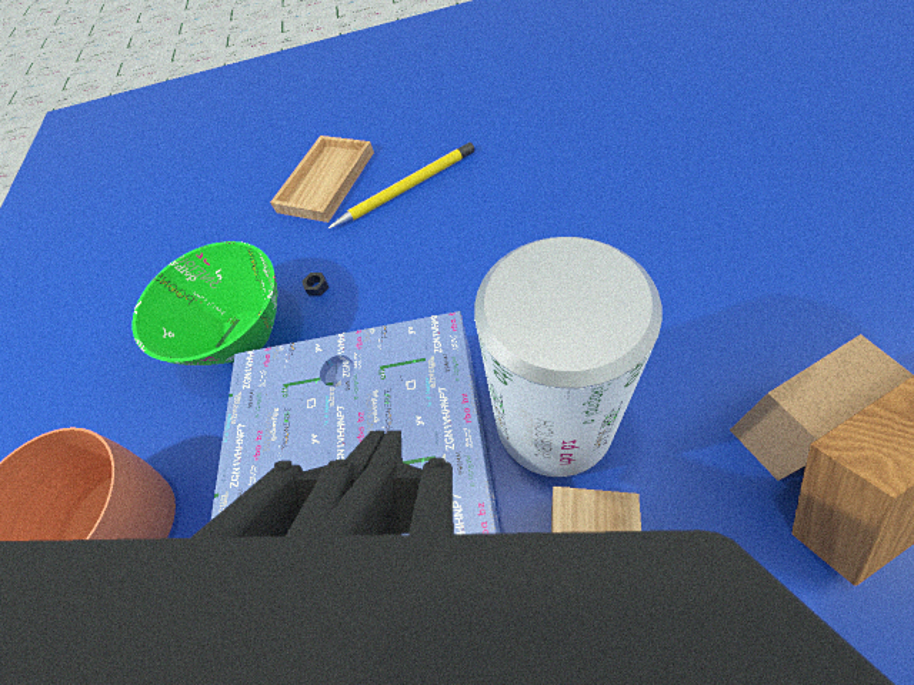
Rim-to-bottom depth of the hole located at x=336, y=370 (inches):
0.3
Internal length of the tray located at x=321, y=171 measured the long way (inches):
3.2
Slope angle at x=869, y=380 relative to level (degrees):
0
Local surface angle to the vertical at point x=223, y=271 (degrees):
28
